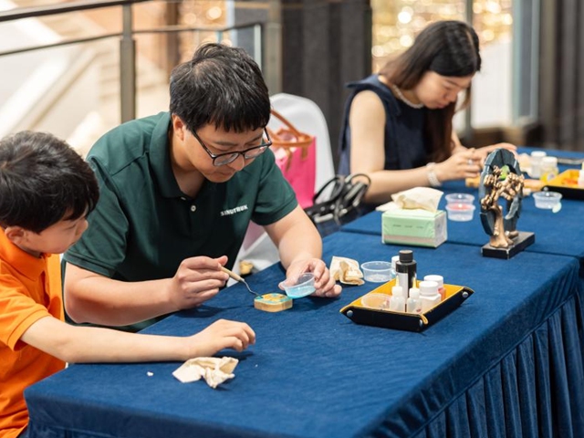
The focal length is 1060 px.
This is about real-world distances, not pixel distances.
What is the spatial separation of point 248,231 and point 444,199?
57 centimetres

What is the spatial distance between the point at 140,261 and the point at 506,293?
0.79 metres

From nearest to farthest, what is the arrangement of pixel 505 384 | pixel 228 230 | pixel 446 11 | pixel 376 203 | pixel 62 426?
1. pixel 62 426
2. pixel 505 384
3. pixel 228 230
4. pixel 376 203
5. pixel 446 11

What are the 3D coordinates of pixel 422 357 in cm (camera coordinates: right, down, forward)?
(22, 23, 179)

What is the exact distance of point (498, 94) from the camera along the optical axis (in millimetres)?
7035

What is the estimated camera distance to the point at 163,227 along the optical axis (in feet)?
7.64

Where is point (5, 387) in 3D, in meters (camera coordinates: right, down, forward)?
(-0.51, 0.30, 1.90)

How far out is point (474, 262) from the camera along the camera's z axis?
2.39 meters

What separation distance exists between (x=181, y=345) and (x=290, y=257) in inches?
24.9

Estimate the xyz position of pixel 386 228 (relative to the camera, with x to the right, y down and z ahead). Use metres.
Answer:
(0.23, 0.02, 2.55)

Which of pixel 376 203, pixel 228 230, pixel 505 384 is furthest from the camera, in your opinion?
pixel 376 203

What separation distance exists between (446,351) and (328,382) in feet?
0.82

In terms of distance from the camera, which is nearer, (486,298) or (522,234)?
(486,298)

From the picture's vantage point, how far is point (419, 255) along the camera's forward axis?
245 centimetres

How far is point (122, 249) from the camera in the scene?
87.4 inches

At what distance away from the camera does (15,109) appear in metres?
6.15

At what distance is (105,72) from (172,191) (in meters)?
4.15

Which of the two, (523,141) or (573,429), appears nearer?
(573,429)

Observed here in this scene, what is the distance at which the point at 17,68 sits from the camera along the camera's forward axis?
6.21m

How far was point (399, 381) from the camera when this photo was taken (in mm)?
1683

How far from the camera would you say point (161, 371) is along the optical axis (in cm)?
173

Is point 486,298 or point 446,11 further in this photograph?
point 446,11

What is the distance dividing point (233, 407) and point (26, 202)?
0.50m
